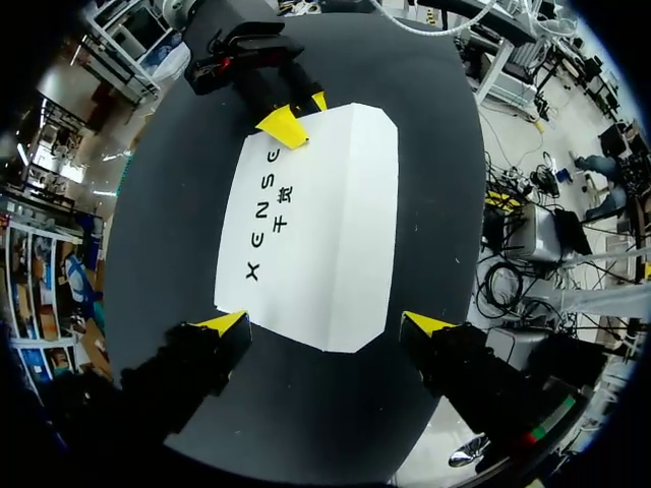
Q: What depth does the camera see the point at (201, 159) at (centimetres)?
A: 27.2
Q: What is the depth value of the point at (283, 404) (centimetres)?
A: 20.7
Q: I want to know how far the point at (201, 159) is from the point at (283, 404). Give it in centimetres.
A: 36.3
Q: Distance from camera to the point at (495, 149): does it exceed 160 cm? Reply YES or NO.
A: NO
